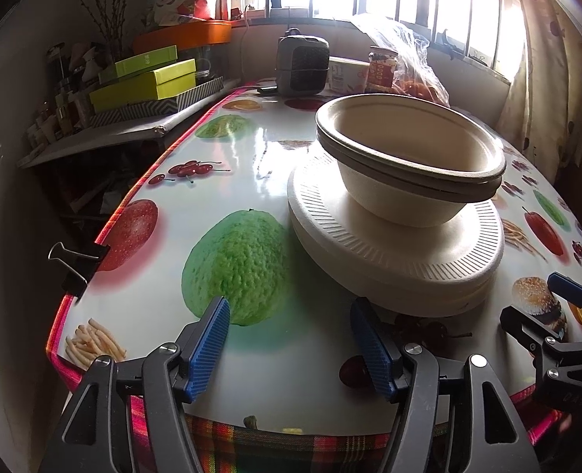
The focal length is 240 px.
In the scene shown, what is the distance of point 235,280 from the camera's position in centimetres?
13.9

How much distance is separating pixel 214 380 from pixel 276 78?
487 mm

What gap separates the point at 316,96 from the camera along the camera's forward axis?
44.5 centimetres

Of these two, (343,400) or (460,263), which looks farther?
(460,263)

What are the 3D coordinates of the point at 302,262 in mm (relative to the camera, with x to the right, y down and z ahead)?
(7, 16, 148)

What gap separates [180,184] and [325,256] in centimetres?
15.7

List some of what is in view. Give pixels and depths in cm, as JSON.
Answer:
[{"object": "table", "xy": [251, 166], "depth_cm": 22.7}]

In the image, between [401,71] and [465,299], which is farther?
[401,71]

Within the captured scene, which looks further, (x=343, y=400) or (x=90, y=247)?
(x=90, y=247)

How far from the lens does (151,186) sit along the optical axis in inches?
8.08

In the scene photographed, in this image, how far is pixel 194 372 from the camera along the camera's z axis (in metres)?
0.068

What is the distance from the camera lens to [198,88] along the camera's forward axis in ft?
1.431

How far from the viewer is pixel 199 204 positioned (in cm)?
18.7

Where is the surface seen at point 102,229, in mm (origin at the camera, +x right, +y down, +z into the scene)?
(-169, -7, 167)

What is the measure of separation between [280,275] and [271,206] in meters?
0.065

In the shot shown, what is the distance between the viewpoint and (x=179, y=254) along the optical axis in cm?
15.0

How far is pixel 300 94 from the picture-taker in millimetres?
425

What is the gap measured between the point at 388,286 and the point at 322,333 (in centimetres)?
4.2
